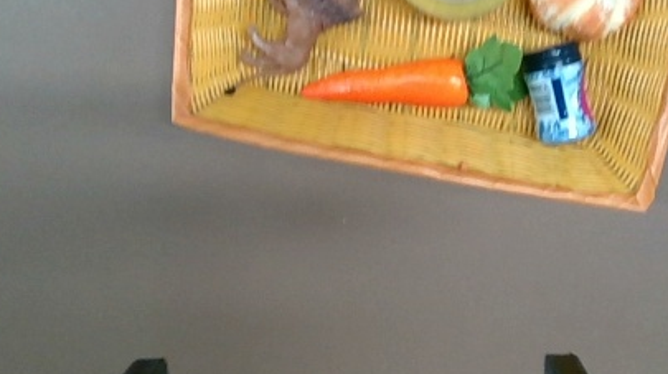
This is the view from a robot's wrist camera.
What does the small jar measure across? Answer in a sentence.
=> Side to side, the width of the small jar is about 42 millimeters.
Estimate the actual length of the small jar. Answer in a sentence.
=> In real life, the small jar is about 76 millimeters long.
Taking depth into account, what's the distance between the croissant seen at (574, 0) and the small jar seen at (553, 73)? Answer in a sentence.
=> As the crow flies, the croissant seen at (574, 0) to the small jar seen at (553, 73) is 59 millimeters.
